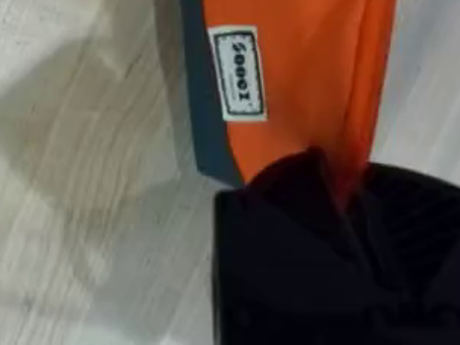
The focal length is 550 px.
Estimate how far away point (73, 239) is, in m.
0.26
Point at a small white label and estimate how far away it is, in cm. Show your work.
Location: (233, 41)
Edge pixels: (231, 26), (244, 120)
Size in the image = sqrt((244 - 231)^2 + (120 - 26)^2) = 95 px
Actual size ≈ 3.6 cm
Depth = focal length * actual size / size in the image = 550 * 3.6 / 95 = 20.8 cm
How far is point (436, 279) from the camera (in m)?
0.12
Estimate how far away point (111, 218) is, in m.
0.26
